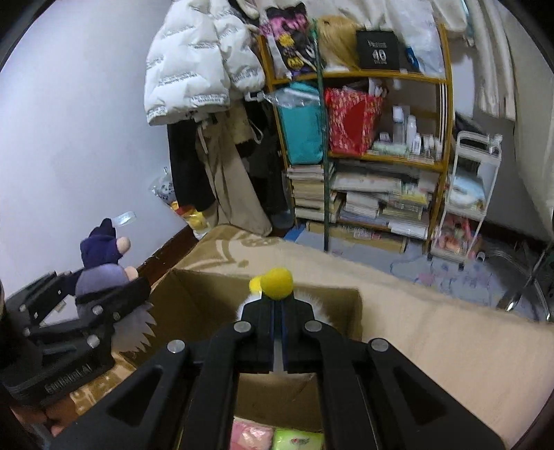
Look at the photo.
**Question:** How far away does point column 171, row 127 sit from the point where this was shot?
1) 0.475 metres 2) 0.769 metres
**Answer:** 2) 0.769 metres

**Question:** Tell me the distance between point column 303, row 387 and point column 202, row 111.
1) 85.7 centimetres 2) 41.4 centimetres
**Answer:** 1) 85.7 centimetres

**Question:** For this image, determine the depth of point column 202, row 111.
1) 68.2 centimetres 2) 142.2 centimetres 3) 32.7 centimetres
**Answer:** 1) 68.2 centimetres

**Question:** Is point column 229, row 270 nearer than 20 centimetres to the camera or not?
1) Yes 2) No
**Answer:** 2) No

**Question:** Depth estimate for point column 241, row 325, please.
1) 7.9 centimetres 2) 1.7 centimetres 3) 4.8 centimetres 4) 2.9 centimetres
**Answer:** 1) 7.9 centimetres

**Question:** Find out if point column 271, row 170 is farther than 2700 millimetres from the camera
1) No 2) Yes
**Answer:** 1) No

